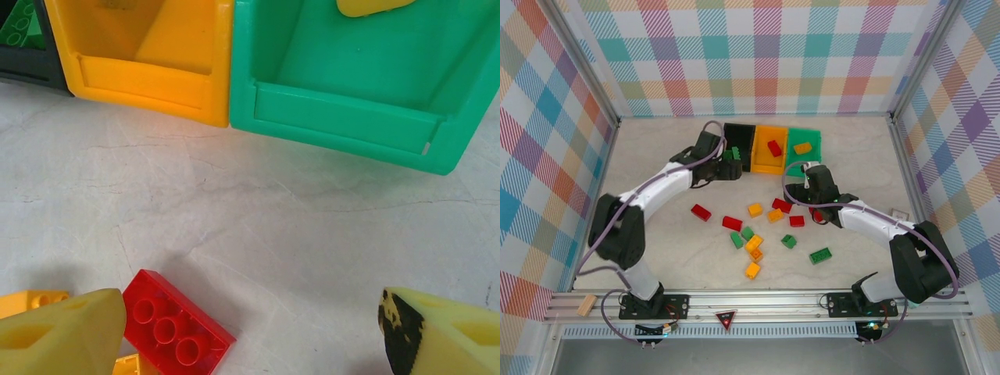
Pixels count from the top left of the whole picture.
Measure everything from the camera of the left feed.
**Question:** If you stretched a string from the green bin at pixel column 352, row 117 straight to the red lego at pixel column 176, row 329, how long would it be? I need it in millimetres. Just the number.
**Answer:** 142

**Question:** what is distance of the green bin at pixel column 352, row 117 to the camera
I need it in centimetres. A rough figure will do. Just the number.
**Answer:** 16

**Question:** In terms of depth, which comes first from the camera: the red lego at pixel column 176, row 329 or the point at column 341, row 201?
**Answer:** red lego at pixel column 176, row 329

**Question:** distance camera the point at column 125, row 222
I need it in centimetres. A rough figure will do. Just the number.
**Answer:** 21

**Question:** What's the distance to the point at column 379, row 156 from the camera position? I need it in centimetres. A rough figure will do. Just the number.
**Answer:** 16

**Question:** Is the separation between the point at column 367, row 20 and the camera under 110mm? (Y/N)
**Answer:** N

